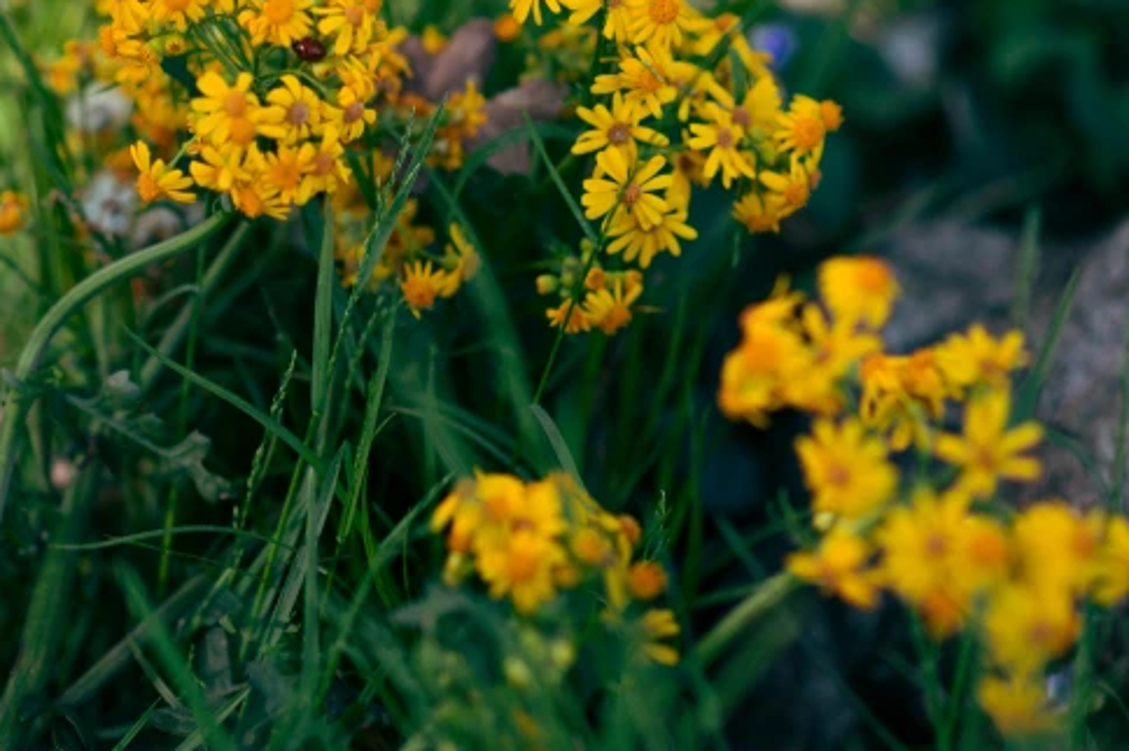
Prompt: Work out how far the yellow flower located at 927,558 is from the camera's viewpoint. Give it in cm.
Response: 35.5

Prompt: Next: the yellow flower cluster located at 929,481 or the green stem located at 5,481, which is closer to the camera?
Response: yellow flower cluster

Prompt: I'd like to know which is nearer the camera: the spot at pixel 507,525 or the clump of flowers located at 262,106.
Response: spot at pixel 507,525

